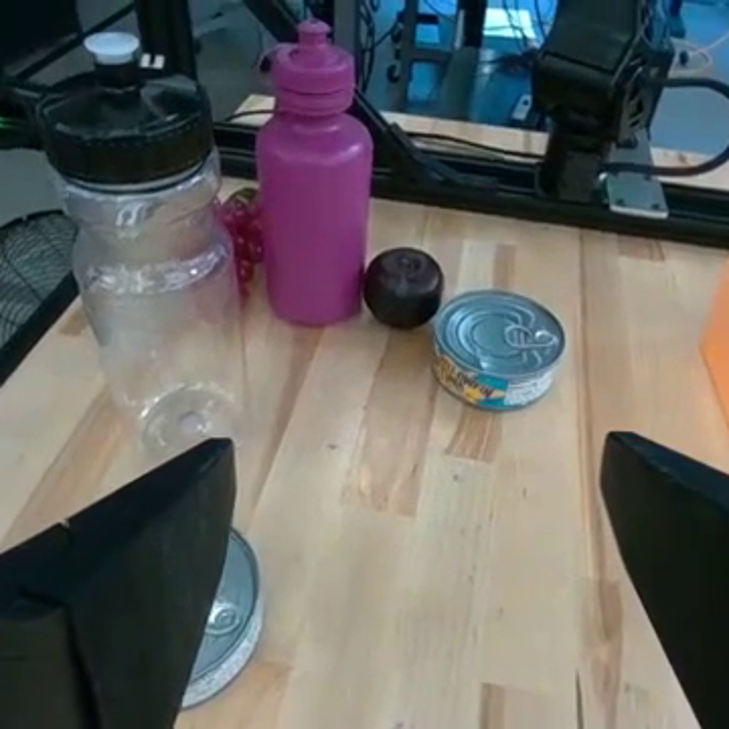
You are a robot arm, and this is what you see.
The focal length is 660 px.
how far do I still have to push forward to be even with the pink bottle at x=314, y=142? 31.2 cm
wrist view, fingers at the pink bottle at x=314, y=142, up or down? Up
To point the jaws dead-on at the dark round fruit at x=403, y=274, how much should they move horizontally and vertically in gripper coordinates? Right: 1.1 cm / down: 4.9 cm
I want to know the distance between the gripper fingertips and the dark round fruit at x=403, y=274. 34.9 cm
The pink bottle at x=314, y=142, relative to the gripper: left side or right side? Left
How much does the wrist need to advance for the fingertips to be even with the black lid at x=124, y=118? 16.7 cm
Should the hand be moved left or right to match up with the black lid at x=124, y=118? Left
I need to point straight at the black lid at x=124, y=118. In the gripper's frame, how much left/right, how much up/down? Left: 10.4 cm / up: 5.3 cm
